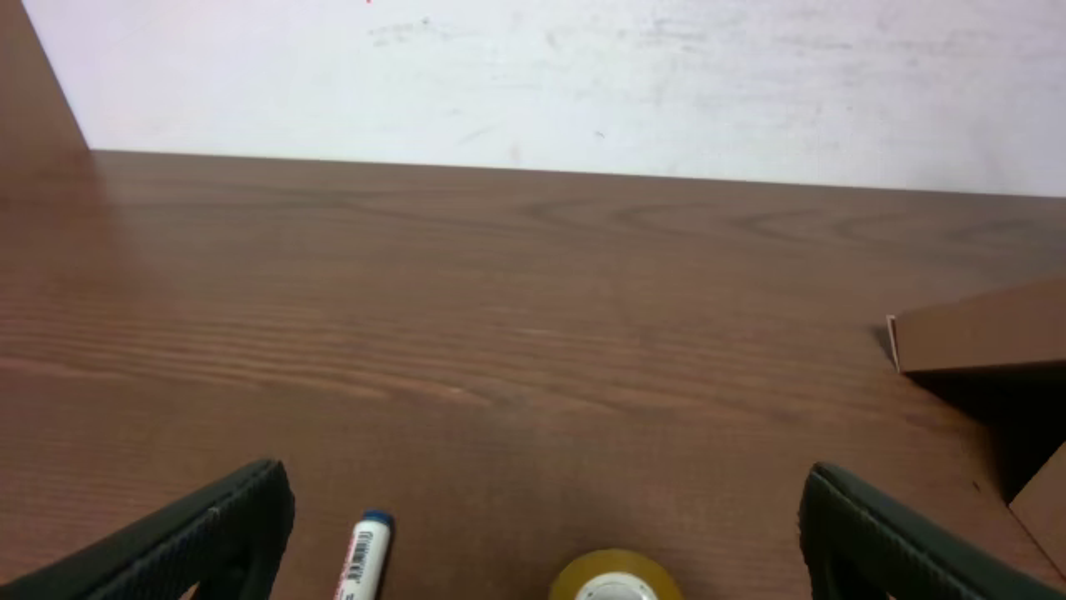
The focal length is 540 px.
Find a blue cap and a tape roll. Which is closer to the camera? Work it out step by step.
Blue cap: at (372, 515), depth ~ 23.9 cm
Tape roll: at (617, 574), depth ~ 21.4 cm
Compare the depths: 21.4 < 23.9
Closer to the camera: tape roll
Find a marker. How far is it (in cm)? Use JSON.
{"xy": [368, 549], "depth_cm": 22.5}
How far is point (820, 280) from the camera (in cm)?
42.5
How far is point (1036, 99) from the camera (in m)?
0.487
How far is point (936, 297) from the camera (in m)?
0.408
